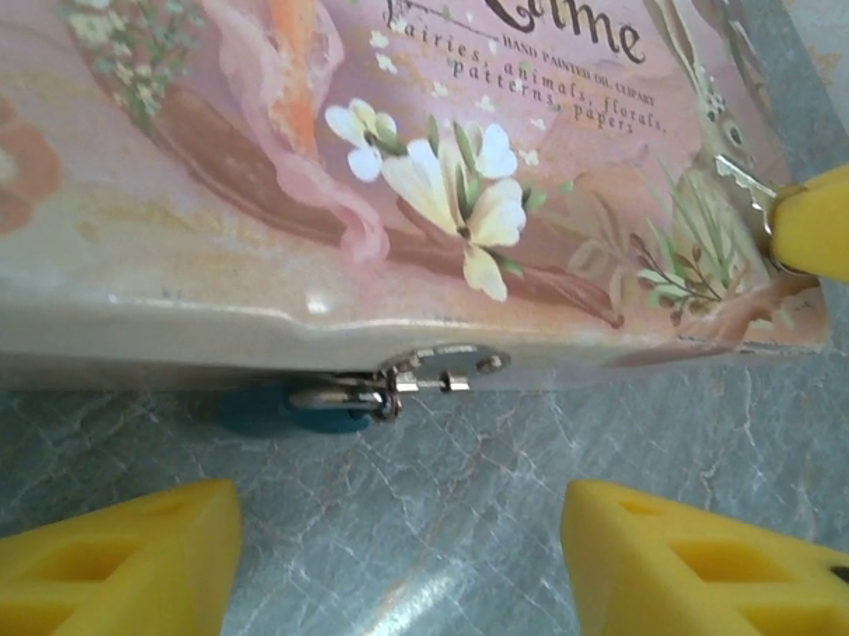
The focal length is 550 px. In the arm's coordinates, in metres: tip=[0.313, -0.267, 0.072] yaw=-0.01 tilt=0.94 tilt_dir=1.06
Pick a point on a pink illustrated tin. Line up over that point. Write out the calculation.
Pink illustrated tin: pixel (373, 174)
Where the gripper would land: (275, 501)
Gap right in the image ~ -0.021 m (measured in the arm's xy plane; from this camera angle, the point appears right of the landing spot)
Gap up in the image ~ 0.044 m
Image right, in the arm's axes = (cos(yaw), sin(yaw)) = (cos(-0.01), sin(-0.01)) = (1.000, -0.010)
Image up, in the arm's axes = (-sin(yaw), cos(yaw)) = (0.010, 1.000)
Move = gap right * image right + gap up * image up = -0.021 * (1.000, -0.010) + 0.044 * (0.010, 1.000) = (-0.021, 0.044) m
Goal = tip + move = (0.313, -0.267) + (-0.021, 0.044) = (0.292, -0.223) m
Length of the move = sqrt((-0.021)**2 + 0.044**2) = 0.049 m
Already lined up (within 0.02 m)? 0.049 >= 0.02, so no
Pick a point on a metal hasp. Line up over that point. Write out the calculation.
Metal hasp: pixel (436, 370)
Where the gripper would land: (275, 501)
Gap right in the image ~ 0.001 m
Gap up in the image ~ 0.021 m
Image right, in the arm's axes = (cos(yaw), sin(yaw)) = (cos(-0.01), sin(-0.01)) = (1.000, -0.010)
Image up, in the arm's axes = (-sin(yaw), cos(yaw)) = (0.010, 1.000)
Move = gap right * image right + gap up * image up = 0.001 * (1.000, -0.010) + 0.021 * (0.010, 1.000) = (0.001, 0.021) m
Goal = tip + move = (0.313, -0.267) + (0.001, 0.021) = (0.314, -0.246) m
Length of the move = sqrt(0.001**2 + 0.021**2) = 0.021 m
Already lined up (within 0.02 m)? 0.021 >= 0.02, so no
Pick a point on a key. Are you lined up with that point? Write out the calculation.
Key: pixel (743, 180)
Where the gripper would land: (275, 501)
Gap right in the image ~ 0.085 m
Gap up in the image ~ 0.076 m
Image right, in the arm's axes = (cos(yaw), sin(yaw)) = (cos(-0.01), sin(-0.01)) = (1.000, -0.010)
Image up, in the arm's axes = (-sin(yaw), cos(yaw)) = (0.010, 1.000)
Move = gap right * image right + gap up * image up = 0.085 * (1.000, -0.010) + 0.076 * (0.010, 1.000) = (0.086, 0.075) m
Goal = tip + move = (0.313, -0.267) + (0.086, 0.075) = (0.399, -0.192) m
Length of the move = sqrt(0.086**2 + 0.075**2) = 0.114 m
Lined up (within 0.02 m)? 0.114 >= 0.02, so no
